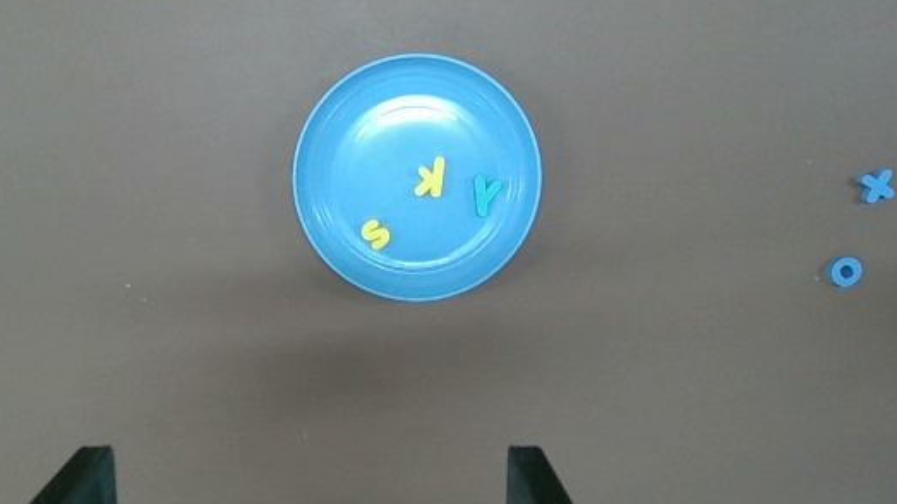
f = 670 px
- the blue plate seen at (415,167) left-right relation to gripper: right
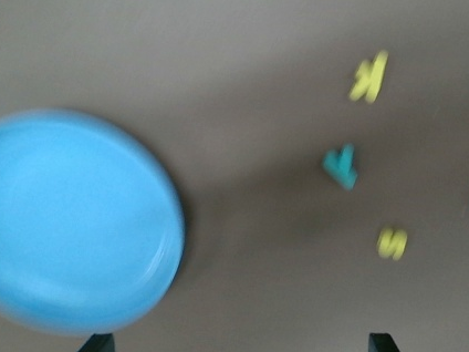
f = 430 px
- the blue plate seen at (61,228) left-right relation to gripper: left
